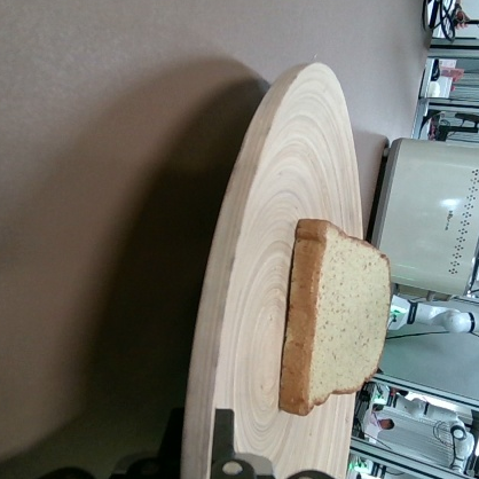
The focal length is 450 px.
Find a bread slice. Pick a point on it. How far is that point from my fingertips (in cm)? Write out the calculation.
Where the fingertips would meet: pixel (201, 435), depth: about 16.4 cm
Bread slice: pixel (342, 282), depth: about 23.7 cm
Ahead = object depth - fingertip depth = 23.7 - 16.4 = 7.3 cm
Right of the fingertips: about 7.0 cm
Down from the fingertips: about -5.4 cm
Straight-line distance = sqrt(ahead^2 + right^2 + down^2) = sqrt(7.3^2 + 7.0^2 + (-5.4)^2) = 11.5 cm
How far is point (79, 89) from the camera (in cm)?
11.2
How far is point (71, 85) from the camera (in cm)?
11.0
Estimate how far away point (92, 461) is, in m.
0.150
